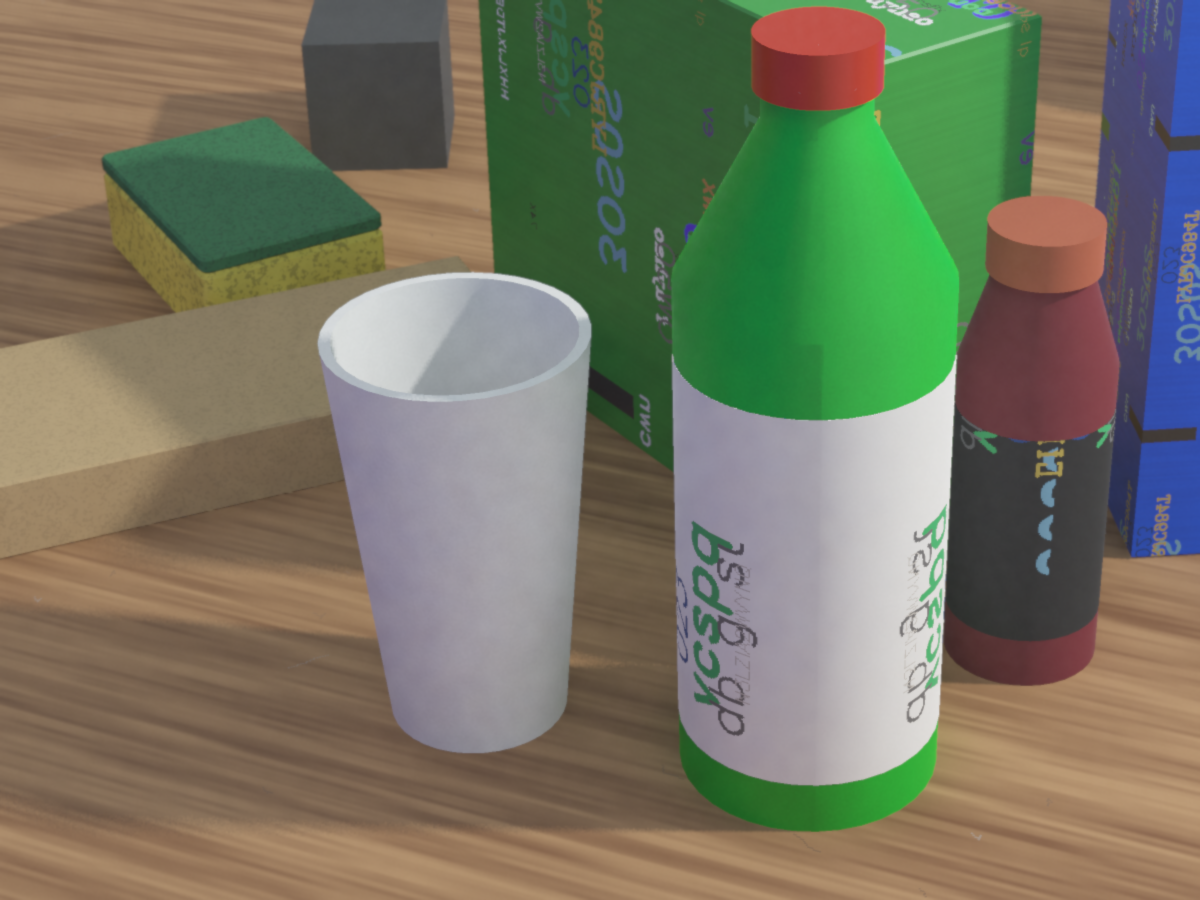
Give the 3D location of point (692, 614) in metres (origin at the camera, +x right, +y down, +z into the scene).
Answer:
(0.023, 0.041, 0.620)

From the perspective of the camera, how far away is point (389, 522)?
625 millimetres

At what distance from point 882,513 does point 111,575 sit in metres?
0.265

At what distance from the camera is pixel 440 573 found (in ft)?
2.063

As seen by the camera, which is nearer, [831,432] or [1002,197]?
[831,432]

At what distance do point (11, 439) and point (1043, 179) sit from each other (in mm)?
418

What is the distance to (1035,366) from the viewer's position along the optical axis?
0.635m

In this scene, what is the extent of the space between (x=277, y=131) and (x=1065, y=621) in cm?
39.5

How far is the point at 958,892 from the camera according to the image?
610mm

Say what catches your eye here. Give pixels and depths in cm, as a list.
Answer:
- bottle (812,450): 57.4 cm
- sponge (236,216): 87.0 cm

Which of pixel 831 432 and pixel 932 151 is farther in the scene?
pixel 932 151

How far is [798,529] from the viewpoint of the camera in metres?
0.586

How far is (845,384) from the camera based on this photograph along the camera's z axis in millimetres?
566

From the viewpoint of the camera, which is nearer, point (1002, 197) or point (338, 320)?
point (338, 320)

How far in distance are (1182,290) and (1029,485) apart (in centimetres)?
8.3

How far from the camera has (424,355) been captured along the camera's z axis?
661 mm

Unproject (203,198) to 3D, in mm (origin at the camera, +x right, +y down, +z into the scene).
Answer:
(-141, -89, 883)

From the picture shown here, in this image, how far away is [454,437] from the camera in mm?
603
